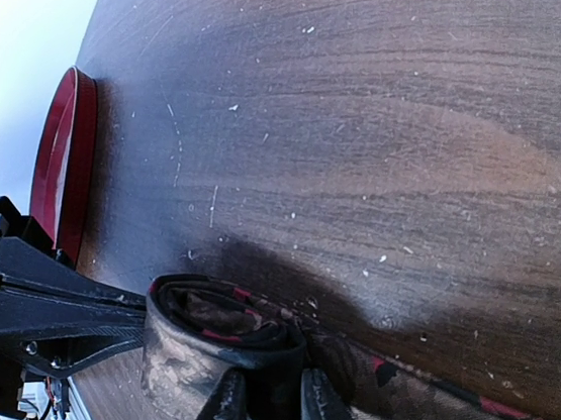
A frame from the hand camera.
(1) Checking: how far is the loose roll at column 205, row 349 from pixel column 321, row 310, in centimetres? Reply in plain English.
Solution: A straight line from the loose roll at column 205, row 349 to pixel column 321, row 310 would be 3.8cm long.
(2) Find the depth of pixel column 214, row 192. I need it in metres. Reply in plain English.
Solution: From the viewpoint of this photo, pixel column 214, row 192 is 0.147m away.
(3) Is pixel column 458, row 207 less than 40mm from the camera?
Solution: No.
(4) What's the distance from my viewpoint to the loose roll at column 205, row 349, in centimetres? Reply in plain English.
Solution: Along the camera's viewing axis, the loose roll at column 205, row 349 is 8.8cm out.
